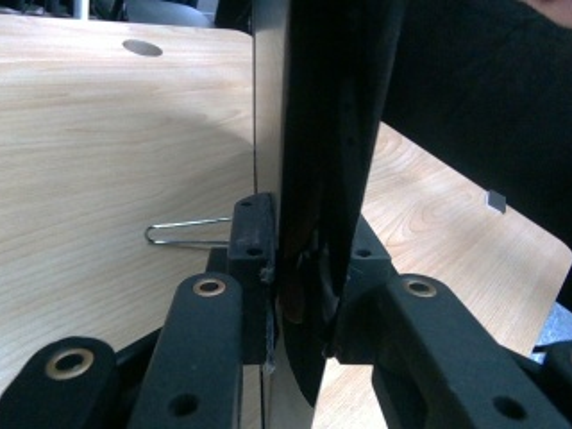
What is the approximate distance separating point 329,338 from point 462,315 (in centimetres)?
2.5

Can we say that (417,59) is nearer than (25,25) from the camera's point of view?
No

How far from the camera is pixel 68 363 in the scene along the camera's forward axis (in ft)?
0.190

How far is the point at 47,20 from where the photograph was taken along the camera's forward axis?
17.64 inches

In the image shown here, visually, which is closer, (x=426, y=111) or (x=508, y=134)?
(x=508, y=134)

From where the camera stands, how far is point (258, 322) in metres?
0.082

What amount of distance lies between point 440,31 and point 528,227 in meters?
0.952

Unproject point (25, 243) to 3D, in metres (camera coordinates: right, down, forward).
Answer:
(-0.149, 0.017, 0.210)

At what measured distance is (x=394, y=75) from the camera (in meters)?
1.321

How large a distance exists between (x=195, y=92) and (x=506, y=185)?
1.051m

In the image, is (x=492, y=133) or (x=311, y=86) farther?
(x=492, y=133)

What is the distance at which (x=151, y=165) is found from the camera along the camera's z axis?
305 millimetres

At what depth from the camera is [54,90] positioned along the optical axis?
0.339m

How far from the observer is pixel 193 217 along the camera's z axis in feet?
0.909

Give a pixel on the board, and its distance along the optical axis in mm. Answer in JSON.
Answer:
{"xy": [324, 134], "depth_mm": 61}

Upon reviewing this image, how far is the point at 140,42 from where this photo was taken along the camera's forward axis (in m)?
0.495

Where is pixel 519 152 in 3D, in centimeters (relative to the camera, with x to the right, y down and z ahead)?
(65.0, -17.3, 113.5)

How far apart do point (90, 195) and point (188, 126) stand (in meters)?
0.142

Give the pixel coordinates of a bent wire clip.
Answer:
[181, 233]
